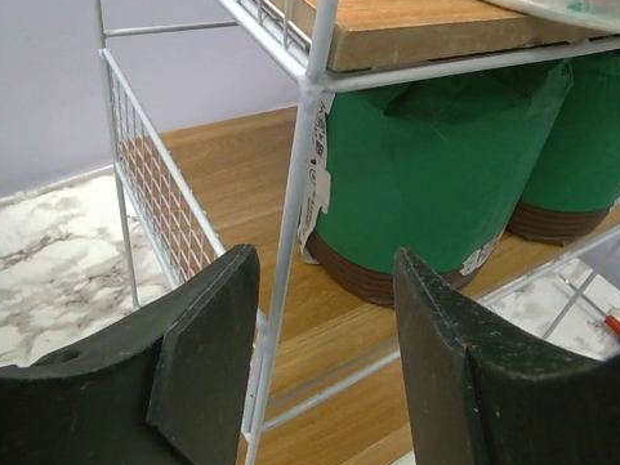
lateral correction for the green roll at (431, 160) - right
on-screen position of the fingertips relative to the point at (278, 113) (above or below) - below
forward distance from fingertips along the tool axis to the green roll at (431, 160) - 5.4 cm
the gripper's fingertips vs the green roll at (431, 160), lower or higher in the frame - lower
